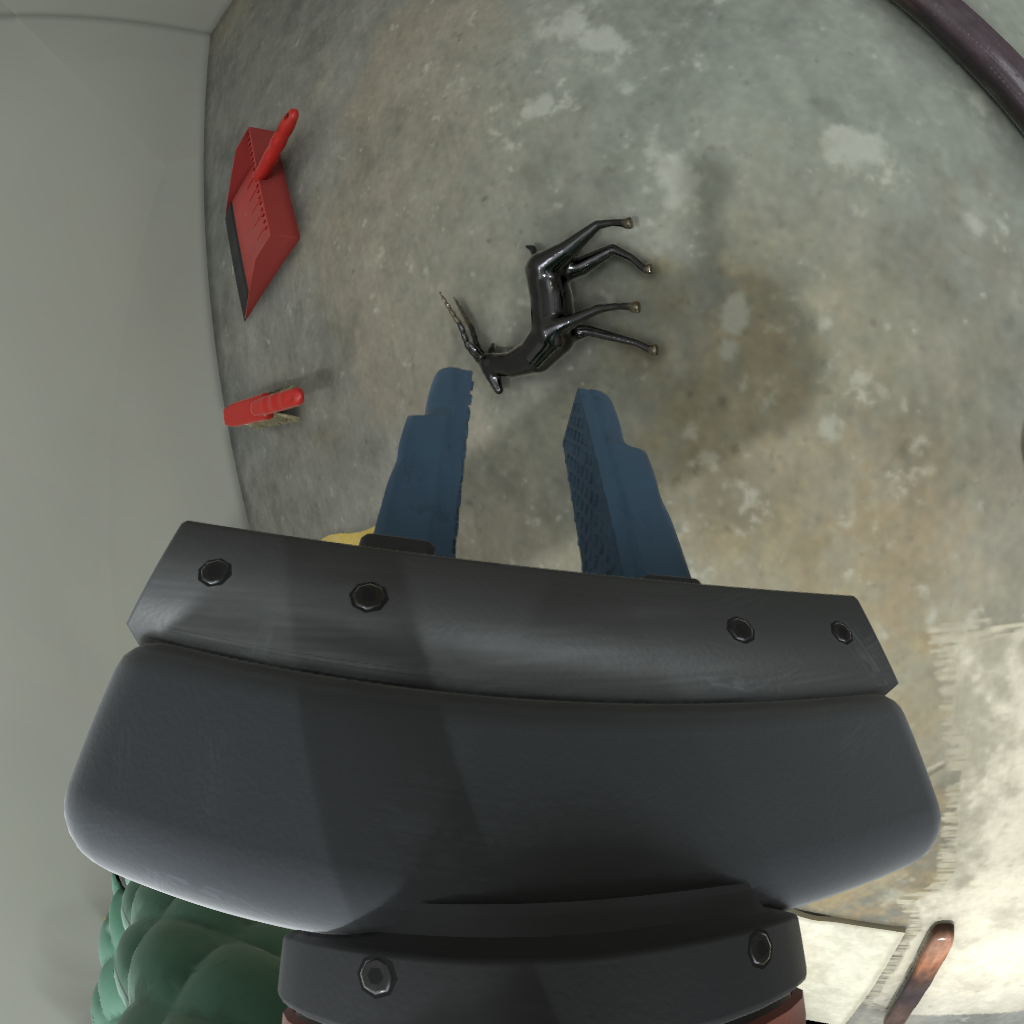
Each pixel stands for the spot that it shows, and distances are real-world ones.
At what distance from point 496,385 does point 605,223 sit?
161 mm

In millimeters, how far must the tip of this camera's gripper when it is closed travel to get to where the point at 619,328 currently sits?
250

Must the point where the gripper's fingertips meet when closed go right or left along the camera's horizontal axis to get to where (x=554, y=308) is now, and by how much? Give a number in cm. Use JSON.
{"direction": "right", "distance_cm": 2.9}

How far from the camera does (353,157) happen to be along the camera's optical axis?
49.6 centimetres

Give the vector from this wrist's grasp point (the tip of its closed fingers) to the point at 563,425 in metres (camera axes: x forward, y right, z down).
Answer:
(0.263, 0.040, -0.039)

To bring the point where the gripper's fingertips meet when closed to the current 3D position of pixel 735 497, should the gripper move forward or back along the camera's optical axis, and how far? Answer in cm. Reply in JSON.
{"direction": "forward", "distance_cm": 18.8}

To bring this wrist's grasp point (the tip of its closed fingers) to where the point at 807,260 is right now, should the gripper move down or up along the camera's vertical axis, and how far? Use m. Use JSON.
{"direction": "up", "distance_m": 0.132}

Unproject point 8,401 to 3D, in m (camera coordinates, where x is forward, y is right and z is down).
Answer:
(0.519, -0.797, -0.175)

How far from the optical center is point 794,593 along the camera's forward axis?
0.07 meters

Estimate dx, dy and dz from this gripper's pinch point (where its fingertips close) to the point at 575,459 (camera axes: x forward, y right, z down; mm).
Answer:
(-13, 15, 17)

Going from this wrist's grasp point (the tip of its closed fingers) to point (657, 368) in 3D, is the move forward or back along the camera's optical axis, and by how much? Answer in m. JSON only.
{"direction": "forward", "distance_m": 0.202}

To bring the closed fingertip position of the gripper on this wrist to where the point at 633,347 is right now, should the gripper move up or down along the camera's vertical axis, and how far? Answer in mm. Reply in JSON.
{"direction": "up", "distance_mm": 91}

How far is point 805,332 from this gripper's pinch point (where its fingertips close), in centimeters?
24.4

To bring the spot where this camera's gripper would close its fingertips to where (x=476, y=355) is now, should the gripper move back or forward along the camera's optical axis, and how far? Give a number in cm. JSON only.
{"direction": "forward", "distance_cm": 26.4}

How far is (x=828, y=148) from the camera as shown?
232 mm

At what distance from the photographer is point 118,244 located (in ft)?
2.16

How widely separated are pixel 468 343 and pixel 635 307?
0.15 meters

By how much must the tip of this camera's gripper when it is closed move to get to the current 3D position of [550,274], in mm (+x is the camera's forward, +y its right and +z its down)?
(201, 26, -144)

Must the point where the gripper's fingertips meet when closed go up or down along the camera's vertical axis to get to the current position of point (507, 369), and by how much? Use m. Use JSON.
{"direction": "up", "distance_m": 0.083}

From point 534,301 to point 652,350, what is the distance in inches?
3.74
